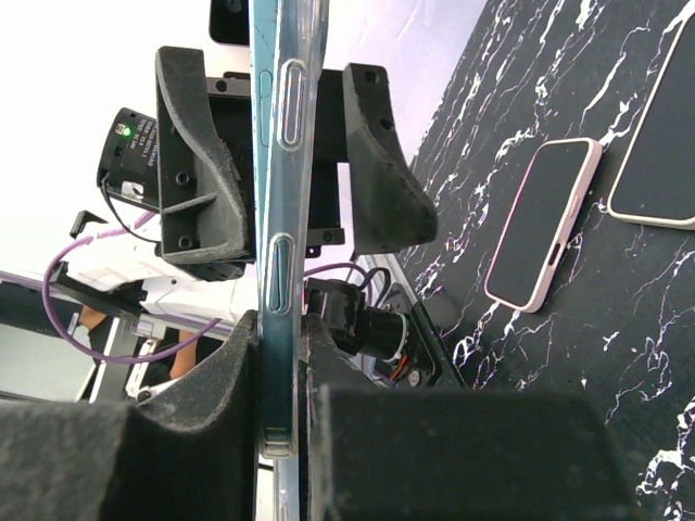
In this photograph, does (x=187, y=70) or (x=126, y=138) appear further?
(x=126, y=138)

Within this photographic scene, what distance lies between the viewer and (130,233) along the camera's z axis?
42.8 centimetres

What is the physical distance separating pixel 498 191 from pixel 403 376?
24.4 centimetres

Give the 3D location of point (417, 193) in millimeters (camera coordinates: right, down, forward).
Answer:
(27, -27, 191)

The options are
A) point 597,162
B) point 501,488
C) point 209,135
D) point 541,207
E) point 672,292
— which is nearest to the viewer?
point 501,488

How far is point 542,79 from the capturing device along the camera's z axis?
50.2cm

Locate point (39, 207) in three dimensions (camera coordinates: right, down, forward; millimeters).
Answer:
(-531, -91, 766)

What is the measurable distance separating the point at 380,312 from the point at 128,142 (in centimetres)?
38.7

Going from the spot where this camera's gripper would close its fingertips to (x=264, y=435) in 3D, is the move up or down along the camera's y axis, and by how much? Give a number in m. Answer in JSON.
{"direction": "down", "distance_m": 0.024}

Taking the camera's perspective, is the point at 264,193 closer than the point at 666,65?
Yes

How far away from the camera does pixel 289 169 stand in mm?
110

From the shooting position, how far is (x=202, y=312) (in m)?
0.549

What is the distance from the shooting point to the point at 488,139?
572 millimetres

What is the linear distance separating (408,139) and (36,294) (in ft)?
2.546

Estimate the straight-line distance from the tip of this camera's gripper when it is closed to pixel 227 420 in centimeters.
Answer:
7.8

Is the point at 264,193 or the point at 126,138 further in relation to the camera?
the point at 126,138

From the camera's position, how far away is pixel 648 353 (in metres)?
0.305

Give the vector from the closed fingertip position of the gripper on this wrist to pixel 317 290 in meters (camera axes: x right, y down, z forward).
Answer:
(-0.016, 0.016, 0.405)

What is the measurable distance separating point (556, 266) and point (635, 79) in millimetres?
156

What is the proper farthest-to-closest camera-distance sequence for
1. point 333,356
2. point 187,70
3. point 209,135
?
1. point 187,70
2. point 209,135
3. point 333,356

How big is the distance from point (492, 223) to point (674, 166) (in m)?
0.203

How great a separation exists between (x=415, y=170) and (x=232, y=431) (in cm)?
71.3

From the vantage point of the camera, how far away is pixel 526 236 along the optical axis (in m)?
0.432

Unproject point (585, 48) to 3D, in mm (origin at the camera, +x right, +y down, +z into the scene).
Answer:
(220, -197, 454)

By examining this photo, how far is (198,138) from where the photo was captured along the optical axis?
186 mm

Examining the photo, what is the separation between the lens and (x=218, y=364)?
0.096 m

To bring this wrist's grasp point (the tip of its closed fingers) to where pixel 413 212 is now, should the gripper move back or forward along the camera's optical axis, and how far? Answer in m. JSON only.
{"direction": "forward", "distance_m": 0.042}
